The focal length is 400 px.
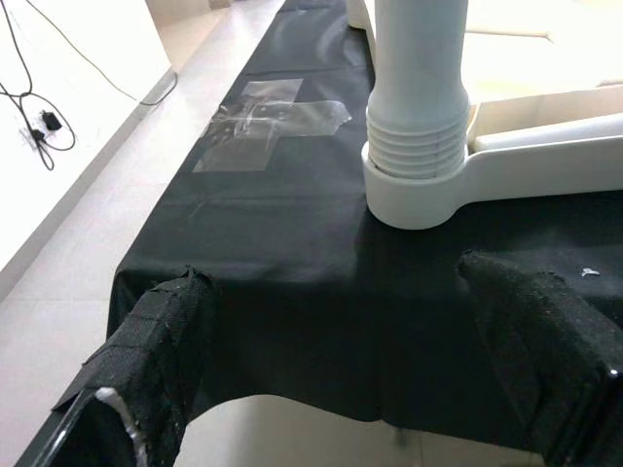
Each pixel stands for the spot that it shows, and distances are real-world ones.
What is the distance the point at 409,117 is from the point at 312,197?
0.10 metres

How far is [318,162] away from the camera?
0.948 ft

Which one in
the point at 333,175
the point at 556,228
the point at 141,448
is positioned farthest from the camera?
the point at 333,175

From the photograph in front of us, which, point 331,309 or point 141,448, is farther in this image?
point 331,309

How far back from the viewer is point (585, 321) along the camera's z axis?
0.213 ft

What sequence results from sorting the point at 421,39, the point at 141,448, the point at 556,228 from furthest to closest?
the point at 556,228, the point at 421,39, the point at 141,448

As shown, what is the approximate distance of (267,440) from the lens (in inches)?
31.60

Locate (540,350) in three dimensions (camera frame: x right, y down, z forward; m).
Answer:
(0.041, 0.022, 0.071)

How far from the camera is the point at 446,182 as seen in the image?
0.662 ft

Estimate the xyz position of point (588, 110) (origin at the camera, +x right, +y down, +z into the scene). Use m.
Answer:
(0.163, -0.072, 0.232)

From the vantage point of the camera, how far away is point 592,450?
0.06 meters

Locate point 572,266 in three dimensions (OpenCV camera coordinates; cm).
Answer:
(12.7, 1.7, 19.1)

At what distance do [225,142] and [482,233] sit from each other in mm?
211

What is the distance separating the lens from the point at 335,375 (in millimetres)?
240

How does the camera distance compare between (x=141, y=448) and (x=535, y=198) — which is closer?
(x=141, y=448)

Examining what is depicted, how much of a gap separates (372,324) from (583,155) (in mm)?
142

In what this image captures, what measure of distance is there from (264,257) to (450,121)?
12.3 centimetres

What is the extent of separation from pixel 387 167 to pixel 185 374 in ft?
0.49

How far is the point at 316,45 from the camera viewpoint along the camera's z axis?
453 mm

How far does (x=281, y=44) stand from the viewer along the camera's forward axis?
466 mm

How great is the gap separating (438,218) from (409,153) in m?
0.05

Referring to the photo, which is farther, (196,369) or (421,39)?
(421,39)

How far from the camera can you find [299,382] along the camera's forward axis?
0.25m
